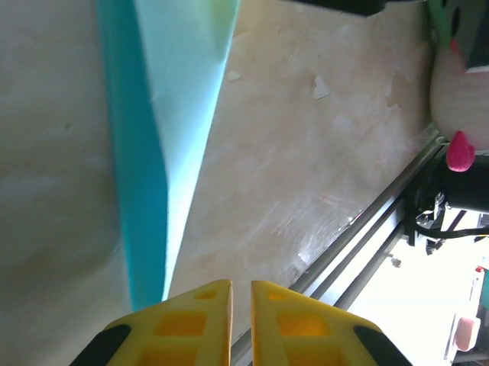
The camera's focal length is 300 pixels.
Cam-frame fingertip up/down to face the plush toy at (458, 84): up
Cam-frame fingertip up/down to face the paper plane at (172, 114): up
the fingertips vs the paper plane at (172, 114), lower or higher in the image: lower
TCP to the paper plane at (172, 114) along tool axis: 3.6 centimetres
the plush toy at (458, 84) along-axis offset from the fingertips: 18.5 centimetres
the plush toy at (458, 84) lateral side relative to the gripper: right
